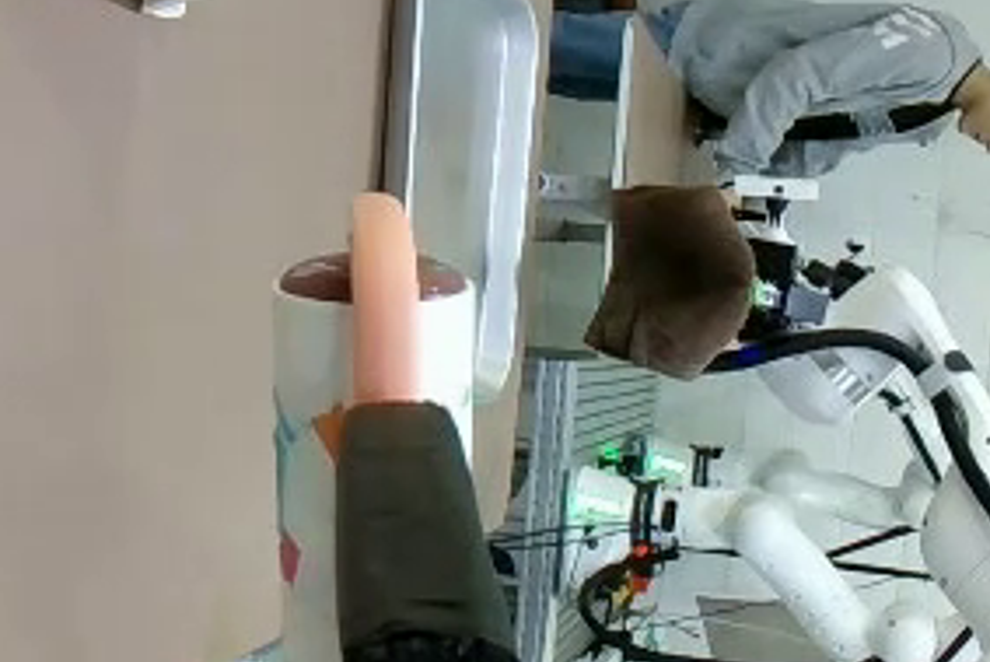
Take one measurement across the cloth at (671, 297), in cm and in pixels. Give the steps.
Real size ≈ 14.9 cm
Opposite edges: (657, 370), (694, 188)
Size in pixels = √((694 - 657)² + (370 - 188)²) = 186 px
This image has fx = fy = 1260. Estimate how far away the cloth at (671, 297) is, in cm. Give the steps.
Distance from the camera = focal length × real size / size in pixels = 1260 × 14.9 / 186 = 100.9 cm
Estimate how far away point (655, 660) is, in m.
2.809
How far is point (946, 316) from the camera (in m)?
3.636
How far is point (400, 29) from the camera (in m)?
0.854
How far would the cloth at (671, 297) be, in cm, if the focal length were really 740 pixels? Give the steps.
Distance from the camera = focal length × real size / size in pixels = 740 × 14.9 / 186 = 59.3 cm
